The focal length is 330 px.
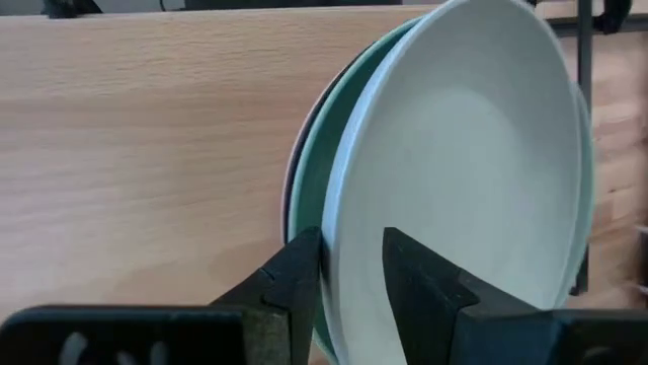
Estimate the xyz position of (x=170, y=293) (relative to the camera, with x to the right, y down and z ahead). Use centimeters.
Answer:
(-8.0, 5.6, 16.9)

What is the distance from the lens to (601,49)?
0.452 m

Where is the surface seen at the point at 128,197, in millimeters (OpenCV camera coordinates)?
(-95, 6, 157)

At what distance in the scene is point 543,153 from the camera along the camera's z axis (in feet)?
0.639

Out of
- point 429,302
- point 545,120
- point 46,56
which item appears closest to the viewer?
point 429,302

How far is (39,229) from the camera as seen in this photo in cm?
14.7

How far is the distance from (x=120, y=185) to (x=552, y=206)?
24.4 centimetres

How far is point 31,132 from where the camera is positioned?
14.1cm

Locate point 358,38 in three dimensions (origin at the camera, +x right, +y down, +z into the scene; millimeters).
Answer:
(18, -82, 182)

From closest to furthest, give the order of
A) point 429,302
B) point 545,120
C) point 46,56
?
point 429,302
point 46,56
point 545,120

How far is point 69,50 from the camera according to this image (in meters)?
0.141

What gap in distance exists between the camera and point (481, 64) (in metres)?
0.157

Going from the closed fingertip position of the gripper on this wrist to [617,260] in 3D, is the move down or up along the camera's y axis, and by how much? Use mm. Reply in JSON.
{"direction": "down", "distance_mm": 102}

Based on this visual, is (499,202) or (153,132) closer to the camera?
(153,132)

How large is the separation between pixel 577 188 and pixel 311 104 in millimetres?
171

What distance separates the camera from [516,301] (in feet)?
0.208

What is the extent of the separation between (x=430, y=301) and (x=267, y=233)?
0.401 ft

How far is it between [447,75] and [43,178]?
18.9cm

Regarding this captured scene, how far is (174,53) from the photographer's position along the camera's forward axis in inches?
6.08

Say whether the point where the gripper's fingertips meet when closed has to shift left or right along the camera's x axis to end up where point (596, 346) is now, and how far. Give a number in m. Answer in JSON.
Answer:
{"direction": "right", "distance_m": 0.021}

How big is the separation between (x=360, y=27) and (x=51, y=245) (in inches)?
7.43

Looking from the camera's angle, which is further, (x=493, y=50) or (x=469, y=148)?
(x=469, y=148)

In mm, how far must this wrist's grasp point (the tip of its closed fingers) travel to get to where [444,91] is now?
91

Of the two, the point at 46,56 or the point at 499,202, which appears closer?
the point at 46,56

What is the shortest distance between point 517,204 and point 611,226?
0.461 metres

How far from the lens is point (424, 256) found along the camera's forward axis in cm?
8.4

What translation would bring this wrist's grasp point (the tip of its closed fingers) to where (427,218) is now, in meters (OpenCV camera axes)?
(0.043, -0.002, 0.060)
